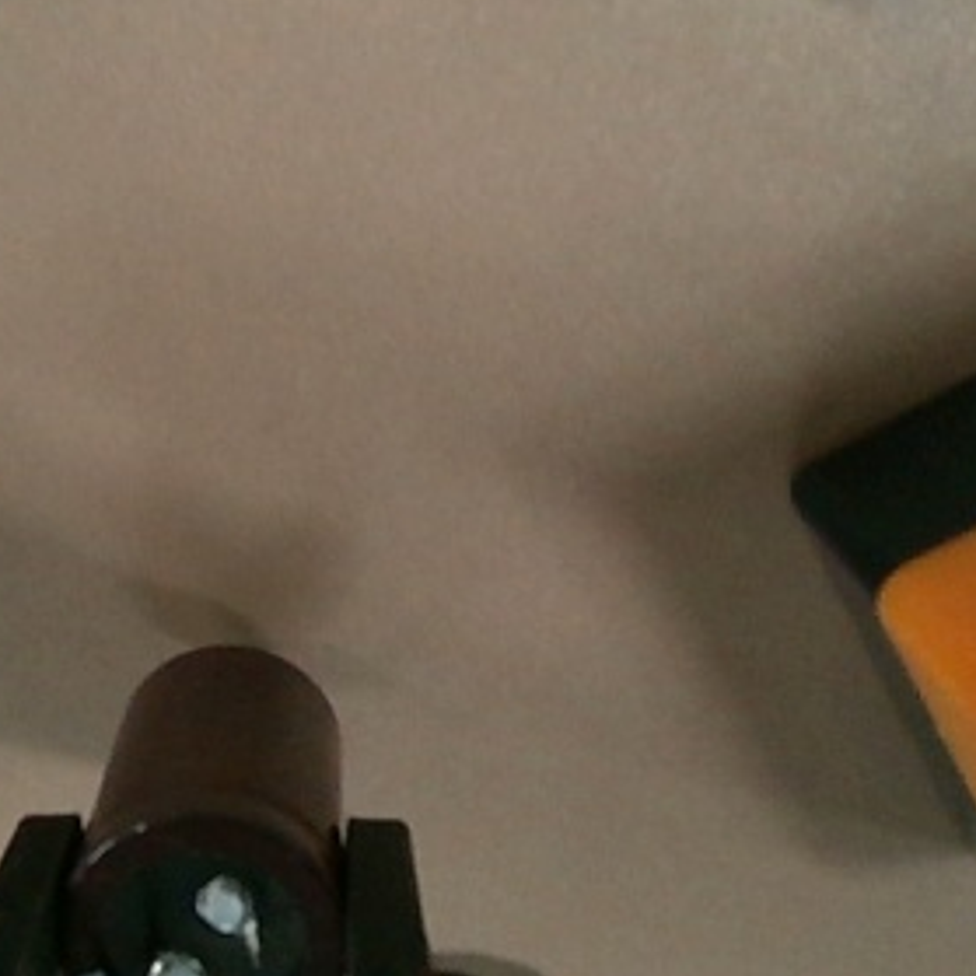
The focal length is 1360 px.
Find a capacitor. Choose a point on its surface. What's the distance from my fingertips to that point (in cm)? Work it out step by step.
Where the fingertips would meet: pixel (209, 947), depth ≈ 16.4 cm
Capacitor: pixel (208, 890), depth ≈ 13.7 cm
Forward = object depth - fingertip depth = 13.7 - 16.4 = -2.7 cm
Right of the fingertips ≈ 0.2 cm
Down from the fingertips ≈ -1.6 cm
Distance = √(forward² + right² + down²) = √((-2.7)² + 0.2² + (-1.6)²) = 3.1 cm
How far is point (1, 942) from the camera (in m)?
0.13
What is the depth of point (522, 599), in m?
0.19
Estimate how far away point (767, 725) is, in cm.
19.5
